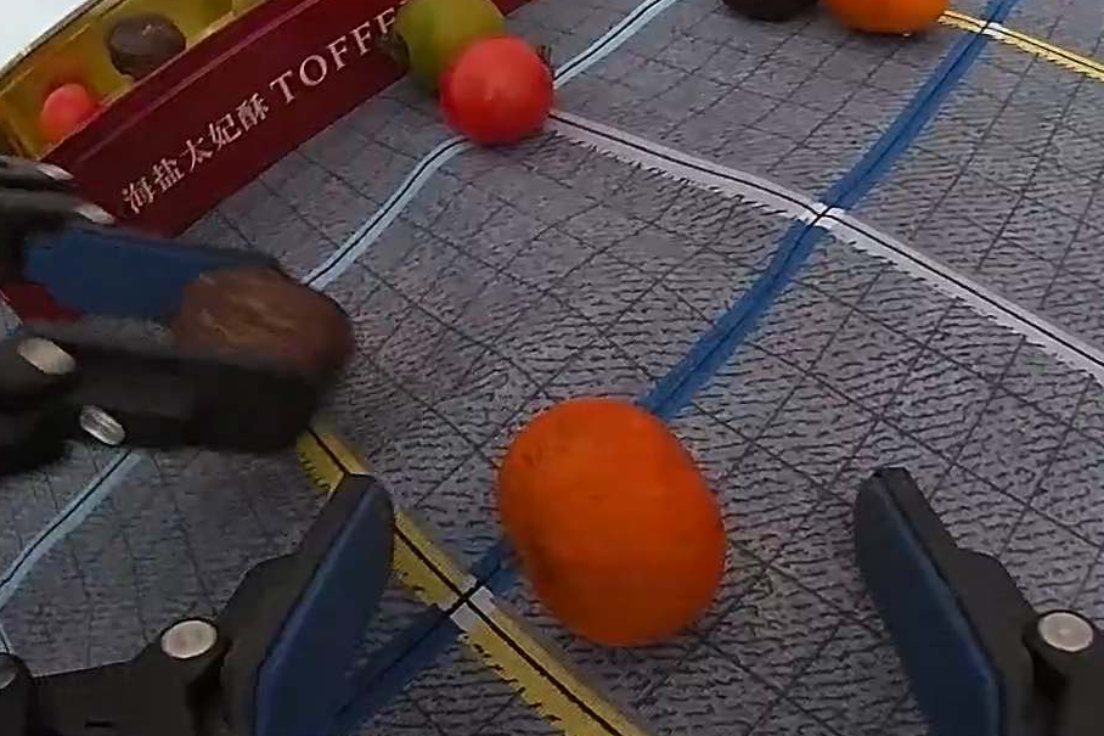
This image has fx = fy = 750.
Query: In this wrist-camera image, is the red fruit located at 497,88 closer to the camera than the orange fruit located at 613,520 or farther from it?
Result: Farther.
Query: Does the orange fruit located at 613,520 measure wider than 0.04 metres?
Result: No.
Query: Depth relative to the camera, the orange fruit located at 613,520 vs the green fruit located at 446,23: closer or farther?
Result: Closer.
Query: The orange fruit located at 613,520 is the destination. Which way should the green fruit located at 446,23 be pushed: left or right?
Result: Right.
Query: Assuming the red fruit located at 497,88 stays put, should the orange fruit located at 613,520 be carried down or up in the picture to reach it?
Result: Up.
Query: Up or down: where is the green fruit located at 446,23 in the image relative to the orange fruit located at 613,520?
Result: Up.
